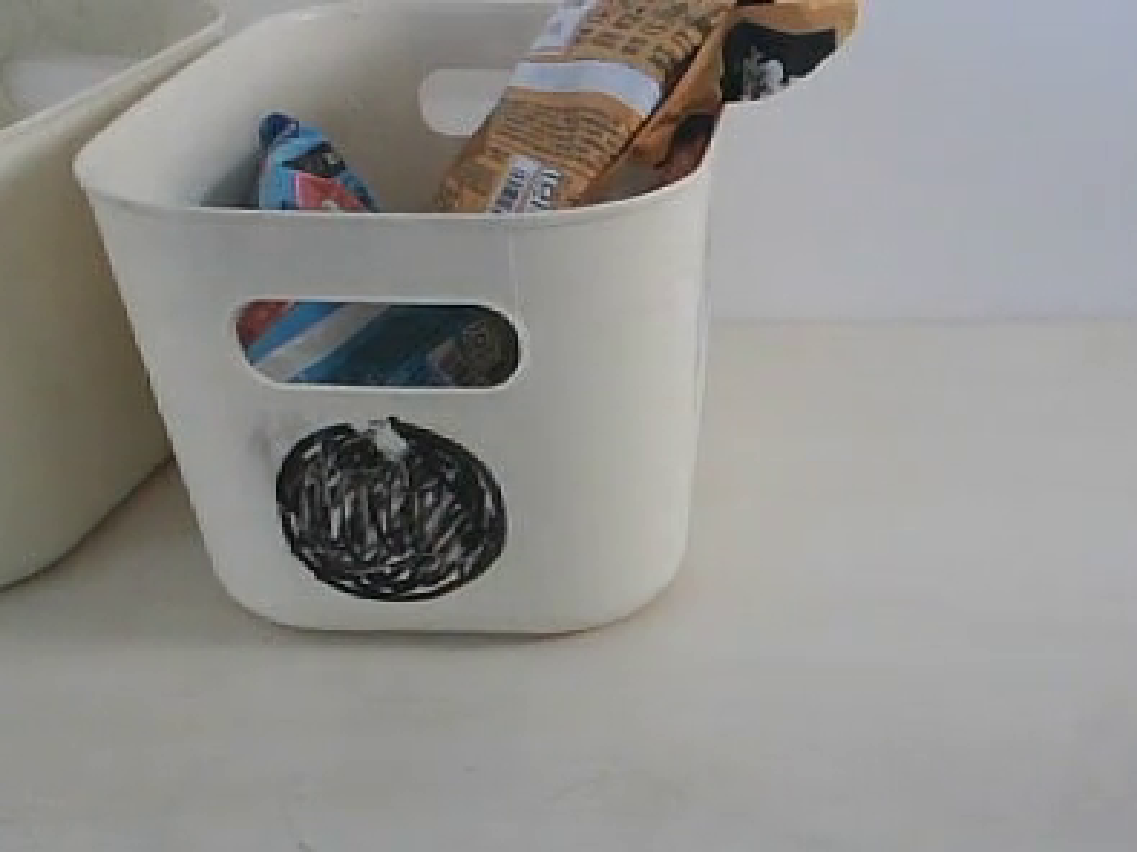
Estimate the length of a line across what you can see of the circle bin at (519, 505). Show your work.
Physical size ~ 16.4 cm
Edge pixels: (130, 310), (706, 323)
Size in the image = sqrt((706 - 130)**2 + (323 - 310)**2) = 576 px
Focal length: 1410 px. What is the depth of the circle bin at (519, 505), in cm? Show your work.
Distance = focal length * physical size / size in the image = 1410 * 16.4 / 576 = 40.1 cm
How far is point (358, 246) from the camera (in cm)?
36.9
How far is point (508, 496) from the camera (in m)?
0.423
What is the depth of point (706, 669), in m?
0.447
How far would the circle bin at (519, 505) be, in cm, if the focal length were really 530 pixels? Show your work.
Distance = focal length * physical size / size in the image = 530 * 16.4 / 576 = 15.1 cm
